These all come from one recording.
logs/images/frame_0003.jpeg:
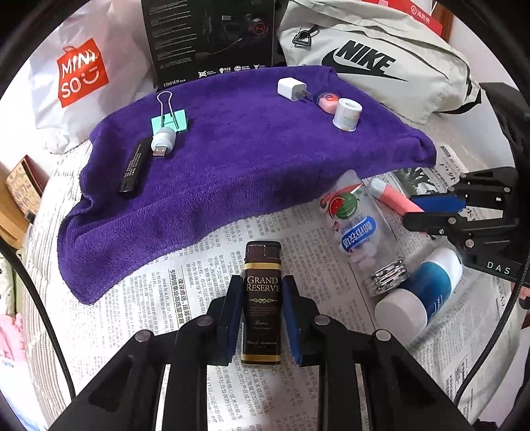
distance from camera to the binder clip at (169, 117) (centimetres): 18.5
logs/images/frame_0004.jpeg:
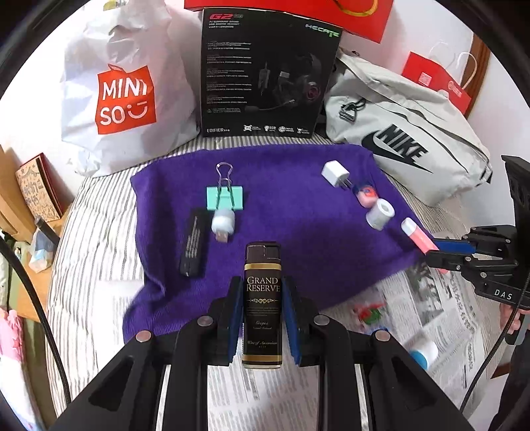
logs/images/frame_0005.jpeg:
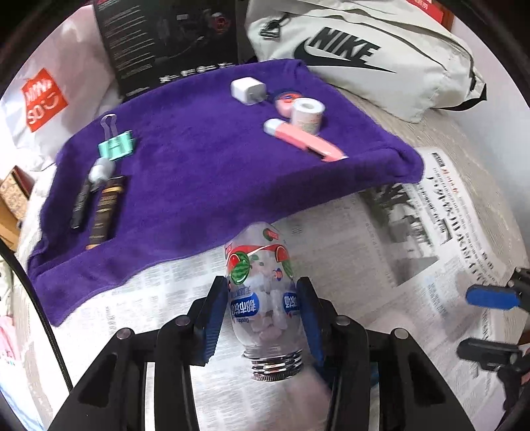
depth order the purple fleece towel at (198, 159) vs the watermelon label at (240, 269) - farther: purple fleece towel
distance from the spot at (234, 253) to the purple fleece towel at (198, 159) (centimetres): 10.7
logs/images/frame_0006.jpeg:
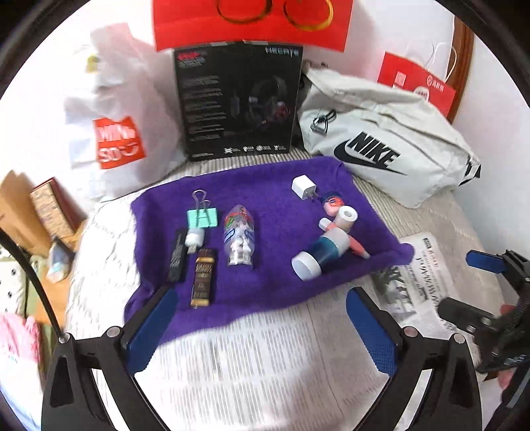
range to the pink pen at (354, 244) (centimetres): 26.1
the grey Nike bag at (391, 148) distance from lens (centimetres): 28.3
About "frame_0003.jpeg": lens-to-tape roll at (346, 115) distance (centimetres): 18.5
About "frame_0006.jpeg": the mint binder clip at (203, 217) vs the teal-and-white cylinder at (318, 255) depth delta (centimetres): 5.3
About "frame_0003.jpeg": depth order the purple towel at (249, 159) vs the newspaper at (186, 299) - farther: purple towel
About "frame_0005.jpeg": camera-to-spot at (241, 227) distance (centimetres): 12.8
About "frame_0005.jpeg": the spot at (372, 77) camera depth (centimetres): 18.5
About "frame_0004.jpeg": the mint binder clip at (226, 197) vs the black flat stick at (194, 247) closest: black flat stick
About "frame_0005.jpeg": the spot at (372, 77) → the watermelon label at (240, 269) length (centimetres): 28.8
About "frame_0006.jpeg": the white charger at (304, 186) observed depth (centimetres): 30.6
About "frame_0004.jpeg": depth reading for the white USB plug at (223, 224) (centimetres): 20.1
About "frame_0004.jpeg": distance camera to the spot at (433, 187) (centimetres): 27.2
